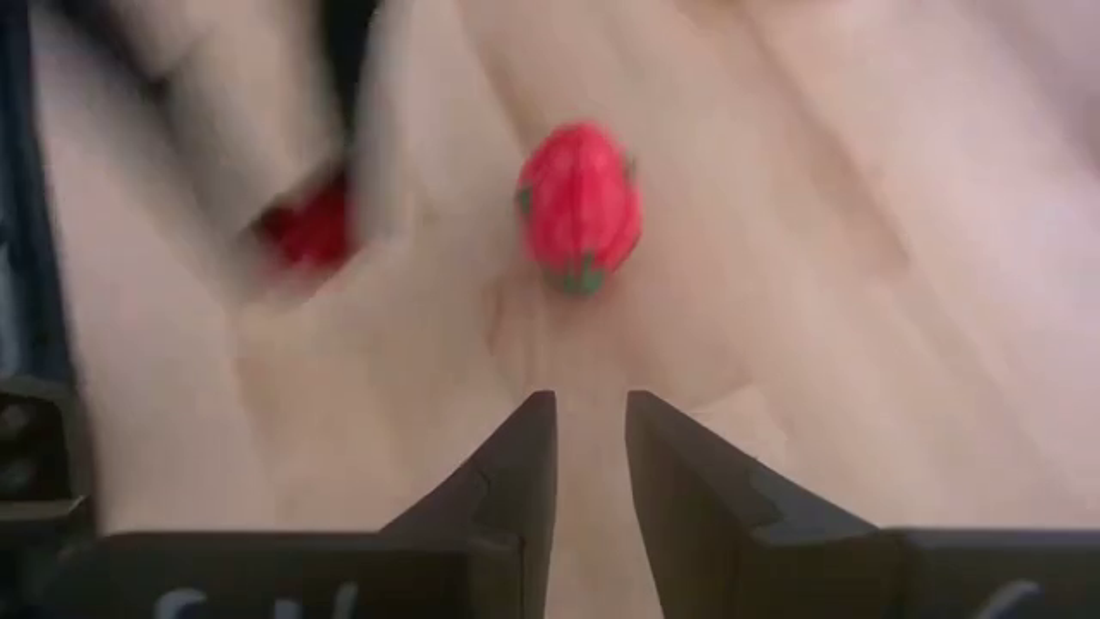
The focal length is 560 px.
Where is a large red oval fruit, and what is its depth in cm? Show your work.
Location: (578, 205)
Opposite edges: (531, 158), (629, 256)
Size in pixels = √((629 - 531)² + (256 - 158)²) = 139 px
True size ≈ 5.0 cm
Distance from the camera = focal length · true size / size in pixels = 560 · 5.0 / 139 = 20.1 cm
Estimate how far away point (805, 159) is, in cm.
25.6
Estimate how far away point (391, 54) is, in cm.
26.7
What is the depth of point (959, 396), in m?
0.223
